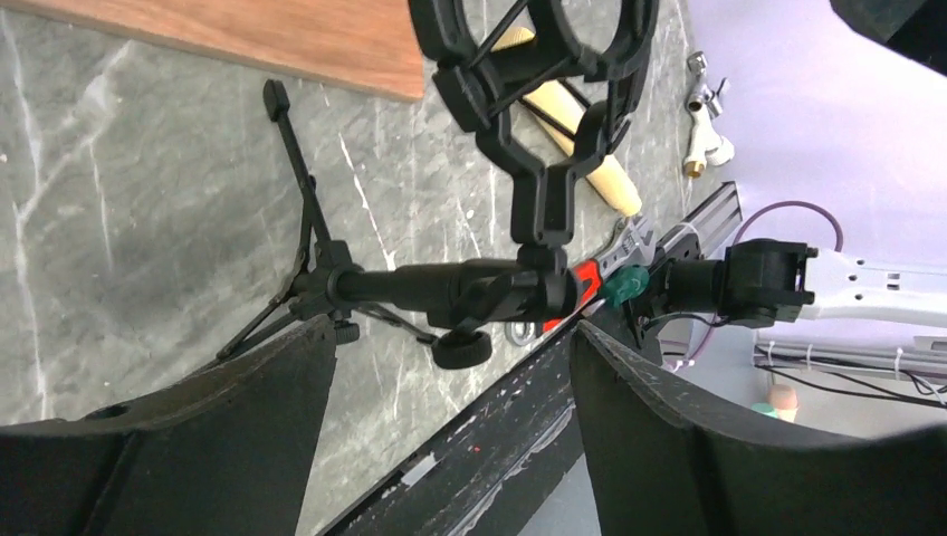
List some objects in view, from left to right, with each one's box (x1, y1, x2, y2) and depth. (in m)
1. wooden board: [0, 0, 423, 100], 0.306 m
2. black tripod stand: [218, 0, 658, 370], 0.165 m
3. wooden rolling pin: [495, 27, 642, 217], 0.471 m
4. red adjustable wrench: [505, 214, 657, 346], 0.518 m

